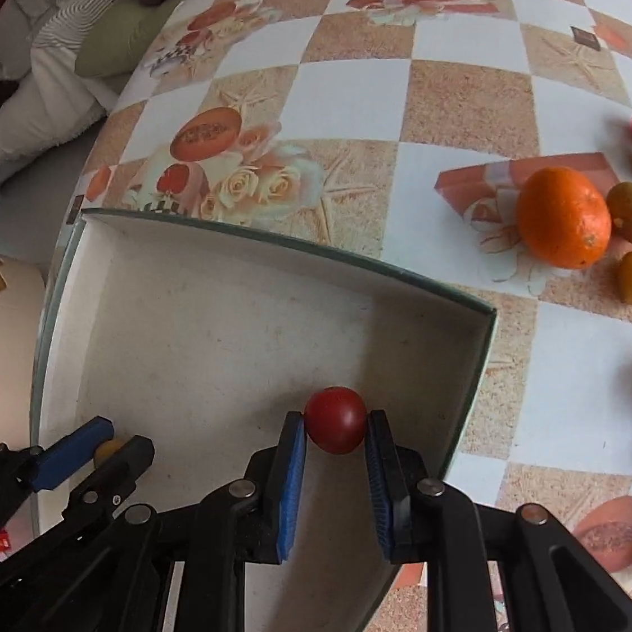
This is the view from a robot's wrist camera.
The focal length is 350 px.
> I need to know which is nearer the camera, the checkered worktop or the small round red cherry tomato. Answer in a sentence.
Of the checkered worktop and the small round red cherry tomato, the shallower in depth is the small round red cherry tomato.
> Any idea how wide the small round red cherry tomato is? Answer in a sentence.
The span of the small round red cherry tomato from edge to edge is 0.020 metres.
